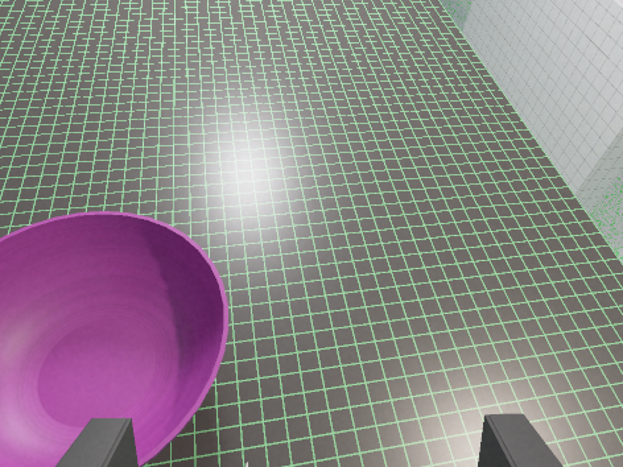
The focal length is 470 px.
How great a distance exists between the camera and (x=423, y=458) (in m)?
0.326

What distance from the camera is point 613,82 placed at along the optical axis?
39.96 inches

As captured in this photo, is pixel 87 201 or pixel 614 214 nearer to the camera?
pixel 87 201

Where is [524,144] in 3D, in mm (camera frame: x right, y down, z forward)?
(244, -102, 539)

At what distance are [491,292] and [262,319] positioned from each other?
0.656ft

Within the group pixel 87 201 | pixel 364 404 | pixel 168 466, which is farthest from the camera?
pixel 87 201

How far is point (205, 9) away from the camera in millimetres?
686

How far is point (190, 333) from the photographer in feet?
1.160

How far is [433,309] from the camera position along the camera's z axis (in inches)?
15.69

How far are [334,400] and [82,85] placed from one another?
0.464 m

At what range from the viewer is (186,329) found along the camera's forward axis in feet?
1.173

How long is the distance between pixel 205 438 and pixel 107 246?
16.3 cm

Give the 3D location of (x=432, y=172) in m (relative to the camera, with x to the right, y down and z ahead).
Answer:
(0.129, -0.065, 0.502)

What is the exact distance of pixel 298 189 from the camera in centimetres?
47.6

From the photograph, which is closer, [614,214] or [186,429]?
[186,429]

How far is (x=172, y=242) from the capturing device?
14.13 inches

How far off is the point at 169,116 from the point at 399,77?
292mm

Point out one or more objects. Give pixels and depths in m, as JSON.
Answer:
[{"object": "bowl", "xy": [54, 352], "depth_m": 0.354}]
